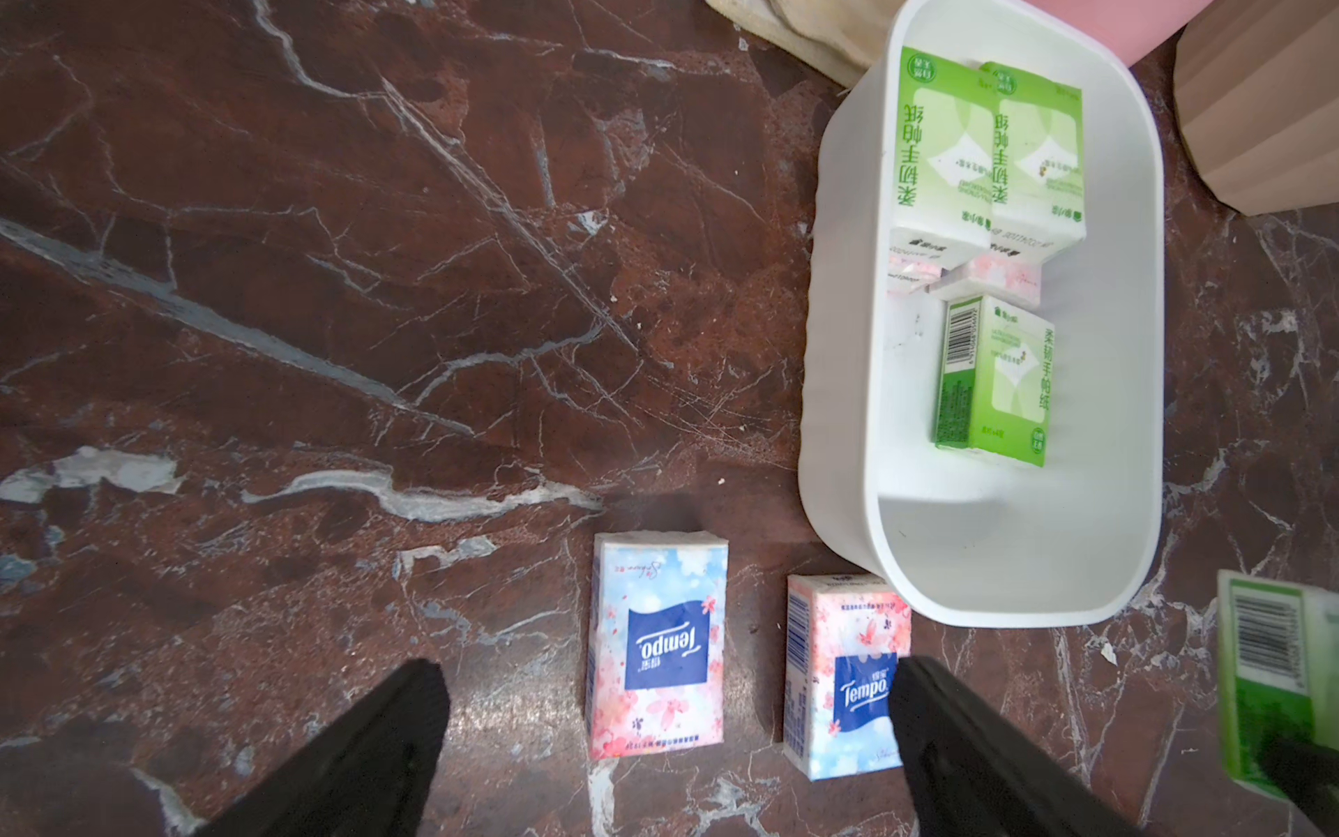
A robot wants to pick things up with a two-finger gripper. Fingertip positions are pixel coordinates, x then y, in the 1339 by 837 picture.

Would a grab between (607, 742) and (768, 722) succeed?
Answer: No

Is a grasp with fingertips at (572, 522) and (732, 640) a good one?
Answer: Yes

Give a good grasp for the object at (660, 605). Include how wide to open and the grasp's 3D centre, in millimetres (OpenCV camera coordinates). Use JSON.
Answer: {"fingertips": [[559, 632], [727, 619]], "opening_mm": 73, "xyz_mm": [-7, 82, 197]}

